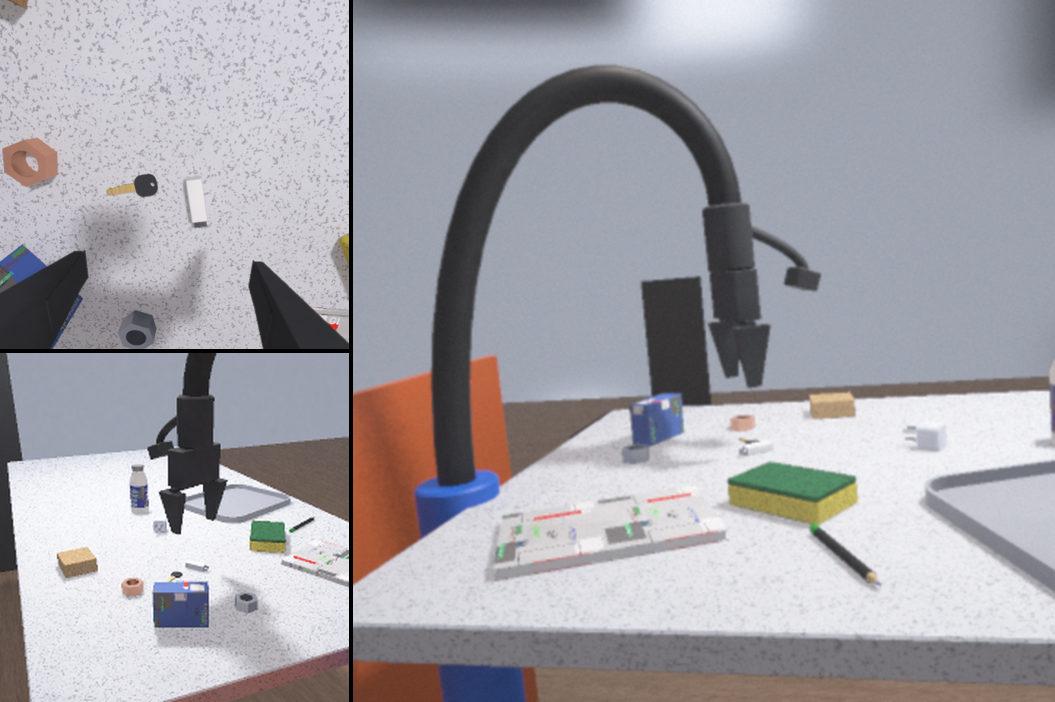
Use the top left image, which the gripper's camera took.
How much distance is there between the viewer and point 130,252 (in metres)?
0.228

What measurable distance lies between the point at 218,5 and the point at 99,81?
0.324 ft

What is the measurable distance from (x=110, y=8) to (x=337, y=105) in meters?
0.177

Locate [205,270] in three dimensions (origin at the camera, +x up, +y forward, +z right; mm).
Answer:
(-93, 226, 30)

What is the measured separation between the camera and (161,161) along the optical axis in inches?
7.99

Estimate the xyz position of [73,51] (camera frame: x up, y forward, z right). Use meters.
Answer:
(0.087, 0.189, -0.072)

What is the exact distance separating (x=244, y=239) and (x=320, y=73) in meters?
0.144

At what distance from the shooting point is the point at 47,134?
0.677ft

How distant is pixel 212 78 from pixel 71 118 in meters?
0.112

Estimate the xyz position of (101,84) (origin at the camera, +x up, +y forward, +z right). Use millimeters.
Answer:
(66, 193, -54)

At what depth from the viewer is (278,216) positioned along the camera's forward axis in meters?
0.205

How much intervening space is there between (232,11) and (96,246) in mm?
218

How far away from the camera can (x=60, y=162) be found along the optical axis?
0.694 feet

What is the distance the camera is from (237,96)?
0.606ft

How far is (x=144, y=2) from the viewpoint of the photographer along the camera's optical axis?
0.176 m

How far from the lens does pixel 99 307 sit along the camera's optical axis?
0.815 ft

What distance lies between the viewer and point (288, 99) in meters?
0.181
